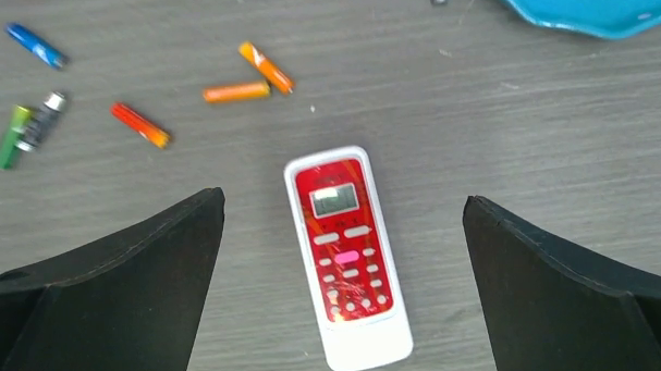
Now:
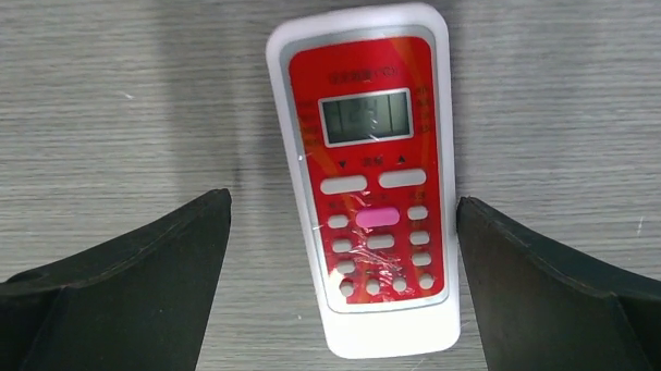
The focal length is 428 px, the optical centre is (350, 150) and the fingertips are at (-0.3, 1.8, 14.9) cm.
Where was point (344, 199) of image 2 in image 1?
[327, 247]
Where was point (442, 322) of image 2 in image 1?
[398, 331]
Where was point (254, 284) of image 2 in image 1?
[275, 327]
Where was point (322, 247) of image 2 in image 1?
[318, 281]
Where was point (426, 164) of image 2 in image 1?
[368, 222]
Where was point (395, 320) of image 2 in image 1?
[368, 331]
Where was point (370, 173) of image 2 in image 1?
[339, 230]
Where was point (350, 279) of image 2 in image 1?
[336, 302]
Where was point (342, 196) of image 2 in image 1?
[326, 245]
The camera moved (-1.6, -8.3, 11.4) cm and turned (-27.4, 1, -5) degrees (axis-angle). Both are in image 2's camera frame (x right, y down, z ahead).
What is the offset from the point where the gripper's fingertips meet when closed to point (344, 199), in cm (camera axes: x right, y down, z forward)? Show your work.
Match in image 1: (327, 247)
Lens distortion: small
With the camera's turn undone = (327, 247) rotated by (27.4, -1, 5) degrees = (320, 36)
Parallax in y = 36 − 199 = -163 px
Pixels from centre = 36 − 150 = -114 px
Depth = (focal length × move down − pixels from centre × move ahead) ÷ parallax = (428 × (-8.3) − (-114) × 11.4) ÷ (-163) = (-3552.4 − (-1299.6)) ÷ (-163) = -2252.8 ÷ (-163) = 13.8 cm
Right of the camera = (x − centre x) × depth ÷ focal length = (344 − 350) × 13.8 ÷ 428 = -0.2 cm
Down from the camera = (y − centre y) × depth ÷ focal length = (199 − 150) × 13.8 ÷ 428 = 1.6 cm
From the fingertips = (right, down, depth) − fingertips = (-0.2, 1.6, 13.8) − (-0.3, 1.8, 14.9) = (0.1, -0.2, -1.1) cm
Between the fingers? maybe
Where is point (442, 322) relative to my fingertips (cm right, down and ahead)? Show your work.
Match in image 1: (398, 331)
Lens distortion: small
With the camera's turn undone = (398, 331) rotated by (27.4, -1, 5) degrees = (381, 119)
Parallax in y = 119 − 322 = -203 px
Pixels from centre = 119 − 150 = -31 px
Depth = (focal length × move down − pixels from centre × move ahead) ÷ parallax = (428 × (-8.3) − (-31) × 11.4) ÷ (-203) = (-3552.4 − (-353.4)) ÷ (-203) = -3199 ÷ (-203) = 15.8 cm
Right of the camera = (x − centre x) × depth ÷ focal length = (442 − 350) × 15.8 ÷ 428 = 3.4 cm
Down from the camera = (y − centre y) × depth ÷ focal length = (322 − 150) × 15.8 ÷ 428 = 6.3 cm
From the fingertips = (right, down, depth) − fingertips = (3.4, 6.3, 15.8) − (-0.3, 1.8, 14.9) = (3.7, 4.5, 0.9) cm
Between the fingers? no
